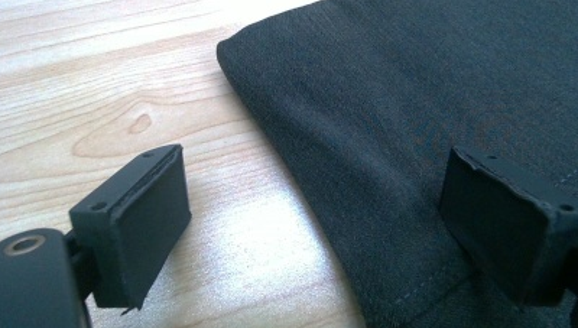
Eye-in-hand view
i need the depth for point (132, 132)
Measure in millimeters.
116 millimeters

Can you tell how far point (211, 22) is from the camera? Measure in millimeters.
140 millimeters

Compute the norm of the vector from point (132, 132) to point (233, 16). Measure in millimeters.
69 millimeters

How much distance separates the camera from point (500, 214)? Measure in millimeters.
70 millimeters

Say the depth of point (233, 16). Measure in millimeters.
142 millimeters

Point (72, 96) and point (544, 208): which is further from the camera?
point (72, 96)

